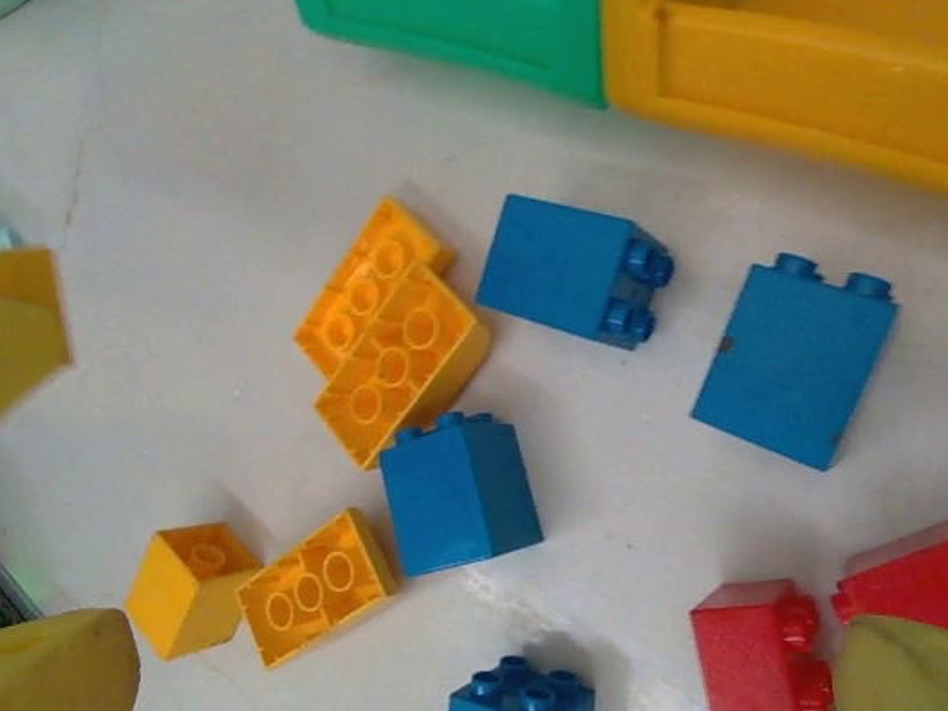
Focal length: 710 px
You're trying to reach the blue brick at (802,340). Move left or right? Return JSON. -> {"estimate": "right"}
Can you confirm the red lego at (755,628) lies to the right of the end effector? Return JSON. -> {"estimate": true}
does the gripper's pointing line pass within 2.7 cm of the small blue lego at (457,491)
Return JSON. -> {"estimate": false}
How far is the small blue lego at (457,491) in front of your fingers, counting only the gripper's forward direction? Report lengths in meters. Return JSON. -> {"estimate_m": 0.098}
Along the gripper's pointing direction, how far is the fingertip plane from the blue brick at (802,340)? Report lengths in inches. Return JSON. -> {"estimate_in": 3.0}
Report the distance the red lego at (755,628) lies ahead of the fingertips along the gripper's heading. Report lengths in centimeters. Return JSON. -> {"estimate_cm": 4.9}
